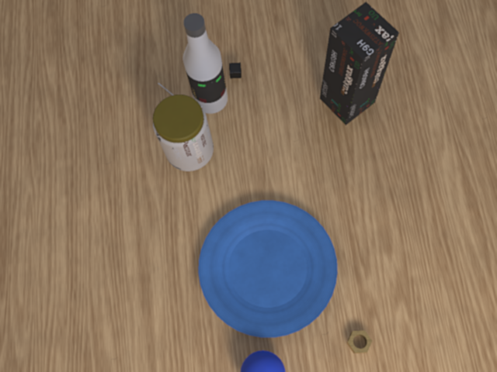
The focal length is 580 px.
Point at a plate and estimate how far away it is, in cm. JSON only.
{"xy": [268, 269], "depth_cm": 93.2}
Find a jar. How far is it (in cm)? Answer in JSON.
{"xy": [183, 132], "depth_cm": 87.9}
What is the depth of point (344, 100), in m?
0.951
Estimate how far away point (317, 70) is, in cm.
105.3
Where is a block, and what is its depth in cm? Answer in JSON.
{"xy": [235, 70], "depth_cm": 103.7}
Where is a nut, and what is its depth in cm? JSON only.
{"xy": [366, 340], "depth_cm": 87.7}
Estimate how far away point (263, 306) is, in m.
0.913
